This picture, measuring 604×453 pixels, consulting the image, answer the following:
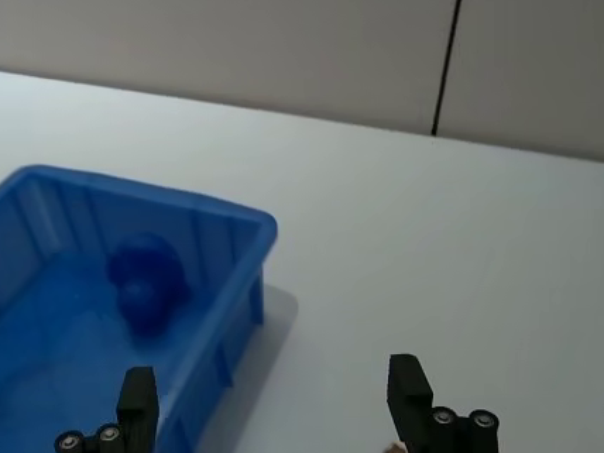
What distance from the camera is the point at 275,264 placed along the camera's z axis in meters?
0.383

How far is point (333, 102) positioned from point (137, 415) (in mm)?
416

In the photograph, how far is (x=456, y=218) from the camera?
421mm

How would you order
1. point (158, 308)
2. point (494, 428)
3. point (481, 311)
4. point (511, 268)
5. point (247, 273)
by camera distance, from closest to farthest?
point (494, 428), point (247, 273), point (158, 308), point (481, 311), point (511, 268)

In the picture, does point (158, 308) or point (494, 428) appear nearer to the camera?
point (494, 428)

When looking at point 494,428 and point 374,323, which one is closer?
point 494,428

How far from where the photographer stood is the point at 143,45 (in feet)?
1.797

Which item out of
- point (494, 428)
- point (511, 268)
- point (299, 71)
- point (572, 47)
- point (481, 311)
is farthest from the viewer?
point (299, 71)

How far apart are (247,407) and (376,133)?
0.961 feet

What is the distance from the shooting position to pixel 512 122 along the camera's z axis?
48.8cm

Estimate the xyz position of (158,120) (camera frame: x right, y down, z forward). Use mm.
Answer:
(-138, -102, 527)

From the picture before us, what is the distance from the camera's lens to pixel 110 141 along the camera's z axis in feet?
1.643

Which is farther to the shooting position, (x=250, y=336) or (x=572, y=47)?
(x=572, y=47)

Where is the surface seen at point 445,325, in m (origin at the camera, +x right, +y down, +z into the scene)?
(0.087, 0.060, 0.345)

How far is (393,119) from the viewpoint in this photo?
1.704ft

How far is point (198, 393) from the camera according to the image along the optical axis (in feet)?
0.860

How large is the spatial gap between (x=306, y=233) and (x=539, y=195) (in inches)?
7.21

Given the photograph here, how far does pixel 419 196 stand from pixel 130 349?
0.245m

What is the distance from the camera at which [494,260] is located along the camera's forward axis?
15.29 inches

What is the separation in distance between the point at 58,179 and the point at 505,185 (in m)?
0.331

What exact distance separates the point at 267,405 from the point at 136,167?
25.9 centimetres

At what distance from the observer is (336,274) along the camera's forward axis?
0.377 m

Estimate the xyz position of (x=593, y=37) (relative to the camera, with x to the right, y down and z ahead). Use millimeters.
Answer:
(214, -139, 428)
